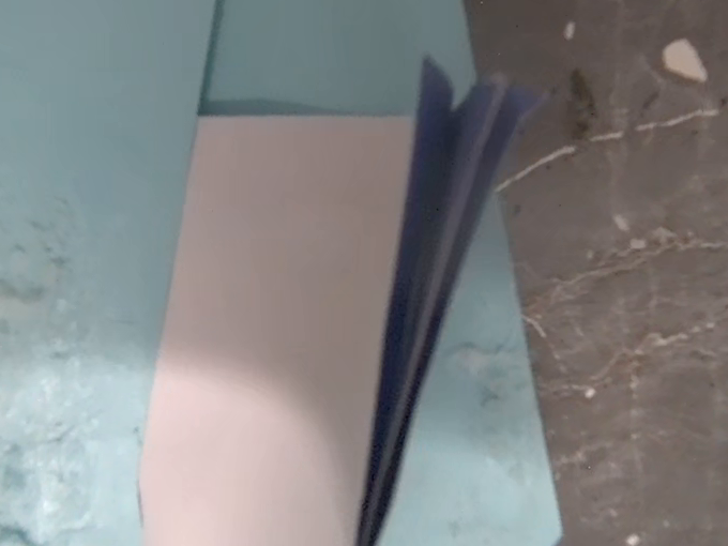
depth of the point at 122,151	108 mm
the point at 122,151 distance from the point at 456,511	89 mm
the point at 442,38–the point at 87,135 distance	56 mm
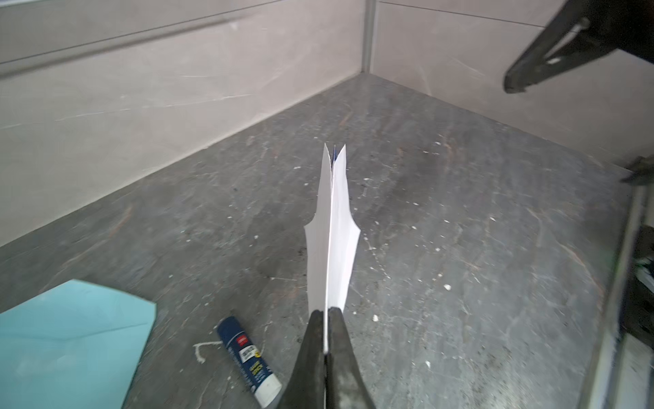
depth of the point at 474,198	424 mm
the point at 250,232 distance from the point at 383,317	242 mm
the point at 369,392–the point at 162,339 distance	263 mm
